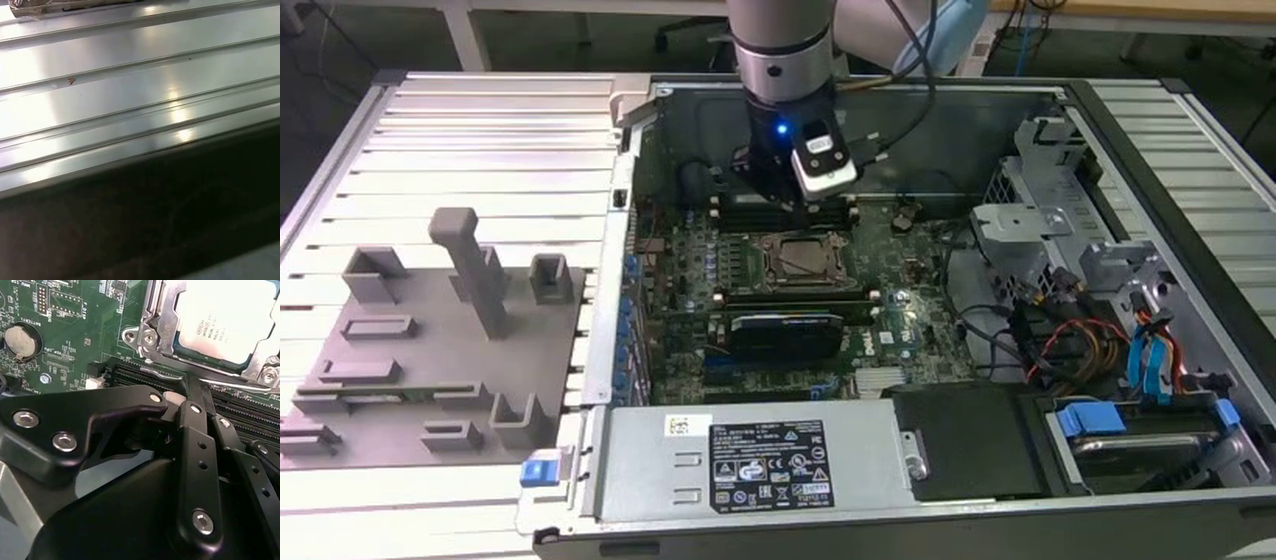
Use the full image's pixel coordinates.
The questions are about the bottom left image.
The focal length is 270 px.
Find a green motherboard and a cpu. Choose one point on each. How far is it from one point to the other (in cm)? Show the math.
Green motherboard: pixel (81, 284), depth: about 14.9 cm
Cpu: pixel (226, 314), depth: about 13.6 cm
Offset in the image plane: about 8.1 cm
Depth offset = 14.9 - 13.6 = 1.3 cm
Distance = sqrt(offset in the image plane^2 + depth offset^2) = sqrt(8.1^2 + 1.3^2) = 8.2 cm
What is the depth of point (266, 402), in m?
0.166
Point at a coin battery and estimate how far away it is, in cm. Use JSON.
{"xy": [21, 342], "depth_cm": 16.7}
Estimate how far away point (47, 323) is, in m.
0.164
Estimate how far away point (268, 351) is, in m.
0.143
